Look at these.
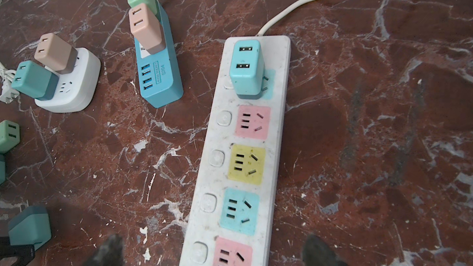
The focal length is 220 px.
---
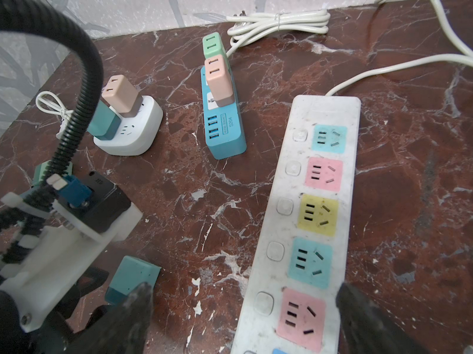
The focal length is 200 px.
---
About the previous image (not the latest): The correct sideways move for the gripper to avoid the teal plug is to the right.
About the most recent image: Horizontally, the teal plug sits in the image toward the left.
